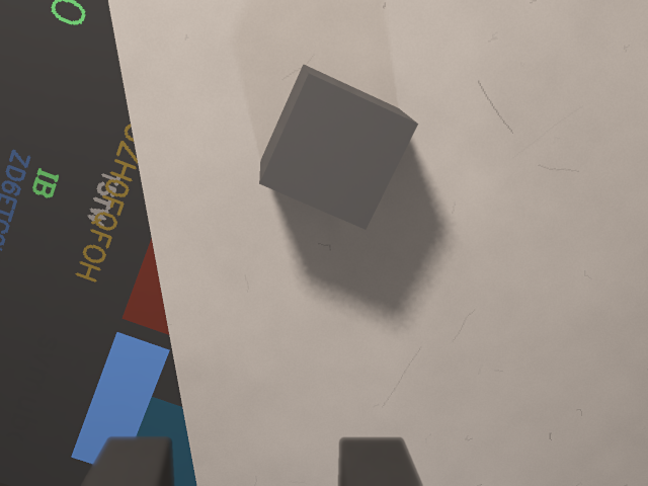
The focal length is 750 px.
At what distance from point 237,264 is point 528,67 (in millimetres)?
148

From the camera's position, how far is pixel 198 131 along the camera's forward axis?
0.31 metres

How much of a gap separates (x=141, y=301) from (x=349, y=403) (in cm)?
10.8

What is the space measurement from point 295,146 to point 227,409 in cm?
14.2

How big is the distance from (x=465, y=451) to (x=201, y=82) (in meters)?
0.21

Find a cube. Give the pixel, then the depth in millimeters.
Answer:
(335, 147), 270 millimeters

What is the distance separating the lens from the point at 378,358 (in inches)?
13.60

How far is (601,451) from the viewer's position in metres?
0.37

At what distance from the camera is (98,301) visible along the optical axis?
32.8 cm

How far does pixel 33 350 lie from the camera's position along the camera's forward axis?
333mm

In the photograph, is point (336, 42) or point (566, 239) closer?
point (336, 42)

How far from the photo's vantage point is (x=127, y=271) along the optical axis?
1.064 feet

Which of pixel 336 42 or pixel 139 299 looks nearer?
pixel 336 42

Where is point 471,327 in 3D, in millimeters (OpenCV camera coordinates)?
(67, 39, 344)

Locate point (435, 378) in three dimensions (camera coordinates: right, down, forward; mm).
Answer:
(52, 63, 351)

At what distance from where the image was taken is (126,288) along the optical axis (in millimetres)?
327

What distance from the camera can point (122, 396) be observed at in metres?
0.34
